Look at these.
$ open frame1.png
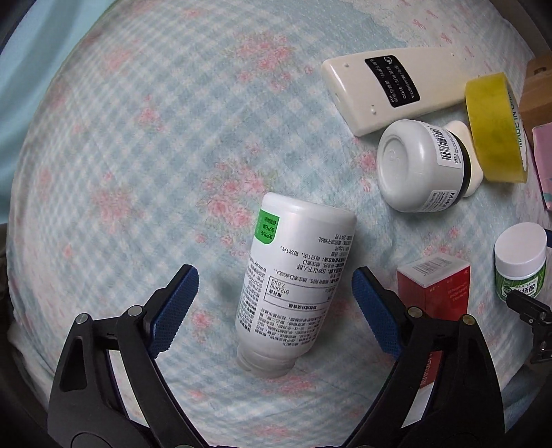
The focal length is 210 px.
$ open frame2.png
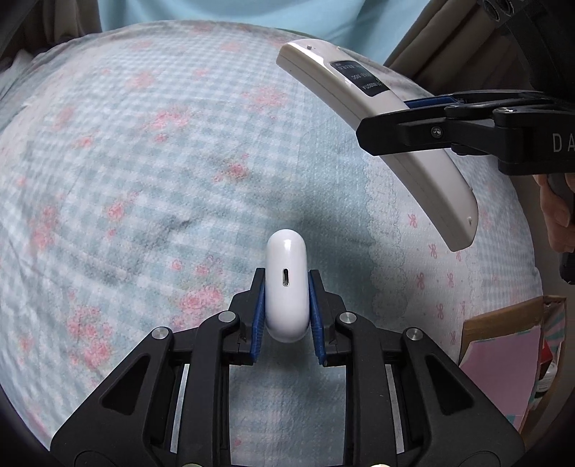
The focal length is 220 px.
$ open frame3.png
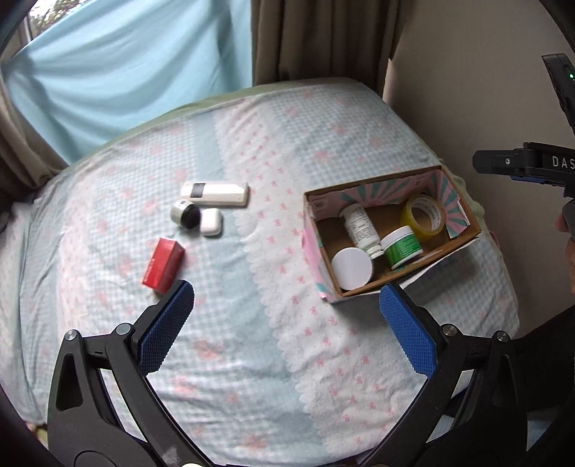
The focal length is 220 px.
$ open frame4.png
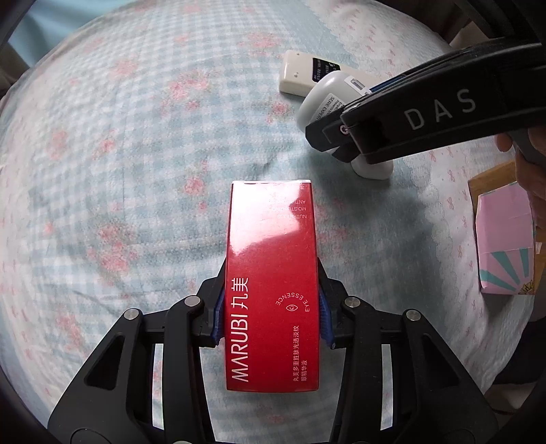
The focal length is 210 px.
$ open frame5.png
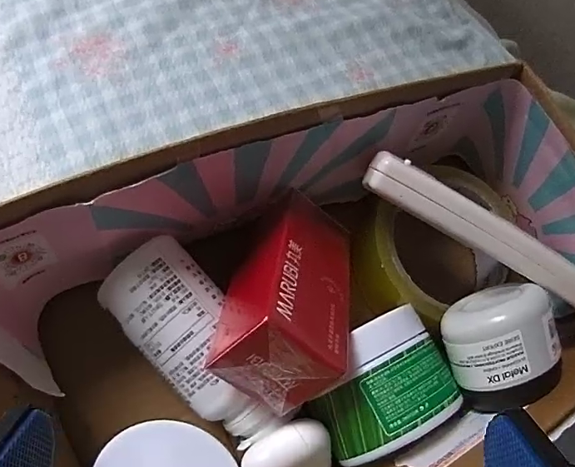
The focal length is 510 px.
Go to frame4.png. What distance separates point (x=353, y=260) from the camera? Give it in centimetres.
About 15.0 centimetres.

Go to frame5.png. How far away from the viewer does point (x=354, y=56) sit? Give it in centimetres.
About 37.2 centimetres.

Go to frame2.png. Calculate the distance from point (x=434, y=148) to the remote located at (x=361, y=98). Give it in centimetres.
About 4.2 centimetres.

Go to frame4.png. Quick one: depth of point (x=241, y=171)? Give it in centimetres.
About 15.2 centimetres.

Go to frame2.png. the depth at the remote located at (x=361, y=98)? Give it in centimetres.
About 9.1 centimetres.

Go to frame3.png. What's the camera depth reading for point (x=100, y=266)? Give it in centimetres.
About 38.2 centimetres.

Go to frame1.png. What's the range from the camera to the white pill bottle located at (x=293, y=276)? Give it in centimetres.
About 8.8 centimetres.

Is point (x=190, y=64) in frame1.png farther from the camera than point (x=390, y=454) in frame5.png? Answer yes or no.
No.

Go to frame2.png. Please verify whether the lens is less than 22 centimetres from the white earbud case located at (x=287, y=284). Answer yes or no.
Yes.

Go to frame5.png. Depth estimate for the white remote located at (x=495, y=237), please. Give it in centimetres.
About 22.1 centimetres.

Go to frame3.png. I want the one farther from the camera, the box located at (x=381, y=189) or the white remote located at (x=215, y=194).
The white remote.

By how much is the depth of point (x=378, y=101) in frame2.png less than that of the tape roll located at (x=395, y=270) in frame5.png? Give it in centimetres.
16.5 centimetres.

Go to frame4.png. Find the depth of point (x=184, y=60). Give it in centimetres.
About 16.8 centimetres.

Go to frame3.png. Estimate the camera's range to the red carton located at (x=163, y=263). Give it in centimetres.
About 35.6 centimetres.

